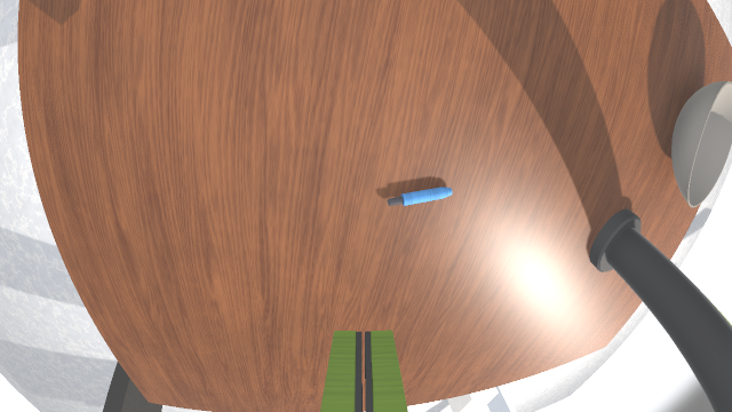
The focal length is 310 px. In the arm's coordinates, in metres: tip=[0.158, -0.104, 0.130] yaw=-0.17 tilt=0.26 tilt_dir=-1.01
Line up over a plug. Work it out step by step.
Plug: at (420, 196)
Spot straight below the gripper: (332, 196)
Offset right in the image ≈ 0.062 m
Offset up in the image ≈ -0.002 m
Image right, in the arm's axes = (cos(yaw), sin(yaw)) = (cos(-0.17), sin(-0.17)) = (0.986, -0.169)
Image up, in the arm's axes = (-sin(yaw), cos(yaw)) = (0.169, 0.986)
Move = offset right * image right + offset up * image up = 0.062 * (0.986, -0.169) + (-0.002) * (0.169, 0.986) = (0.061, -0.012) m
Target = tip + move = (0.158, -0.104) + (0.061, -0.012) = (0.219, -0.116) m
Length of the move = sqrt(0.061^2 + (-0.012)^2) = 0.062 m
Already lined up (within 0.02 m)? 0.062 >= 0.02, so no
